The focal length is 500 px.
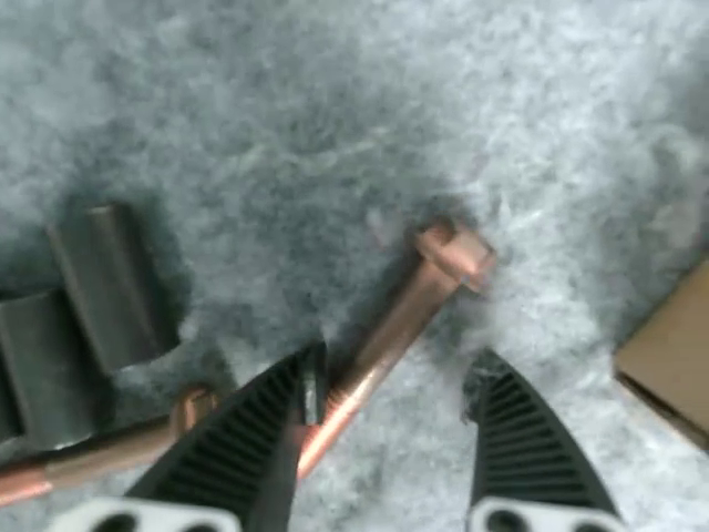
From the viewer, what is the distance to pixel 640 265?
0.115m

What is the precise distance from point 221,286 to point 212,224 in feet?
0.048

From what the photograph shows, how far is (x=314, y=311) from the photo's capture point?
117mm

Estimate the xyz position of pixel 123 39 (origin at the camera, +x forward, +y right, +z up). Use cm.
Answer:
(10.7, -5.2, 4.8)

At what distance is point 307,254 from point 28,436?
7.3 centimetres

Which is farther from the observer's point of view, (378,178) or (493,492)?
(378,178)

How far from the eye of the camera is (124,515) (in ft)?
0.232

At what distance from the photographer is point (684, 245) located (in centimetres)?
11.5

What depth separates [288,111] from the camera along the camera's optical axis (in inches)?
4.31

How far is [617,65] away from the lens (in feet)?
0.356

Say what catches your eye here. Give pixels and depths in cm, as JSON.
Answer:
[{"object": "box", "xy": [669, 355], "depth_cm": 10.6}, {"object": "copper bolt", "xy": [410, 305], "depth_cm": 10.7}, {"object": "grey desk", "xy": [332, 110], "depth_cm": 10.9}]

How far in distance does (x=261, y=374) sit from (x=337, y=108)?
60mm

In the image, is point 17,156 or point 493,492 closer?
point 493,492

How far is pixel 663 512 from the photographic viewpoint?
0.413ft

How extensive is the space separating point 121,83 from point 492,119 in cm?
8.1

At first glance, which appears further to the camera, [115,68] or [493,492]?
[115,68]

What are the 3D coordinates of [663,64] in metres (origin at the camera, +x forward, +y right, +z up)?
(0.109, 0.064, 0.044)

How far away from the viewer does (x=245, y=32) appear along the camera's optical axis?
4.20 inches
